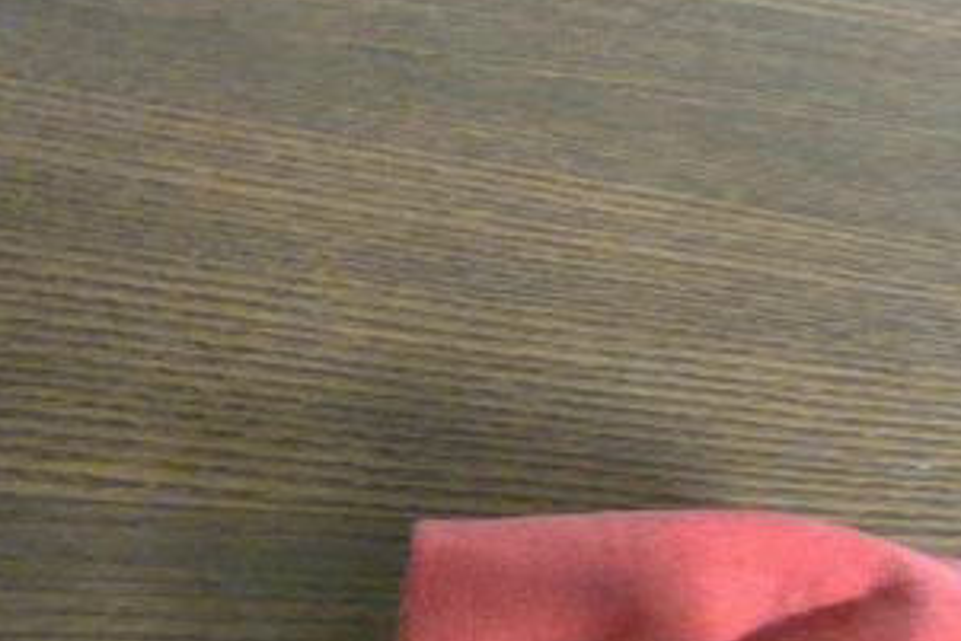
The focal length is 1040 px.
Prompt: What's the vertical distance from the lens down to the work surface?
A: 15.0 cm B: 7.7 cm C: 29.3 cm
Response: A

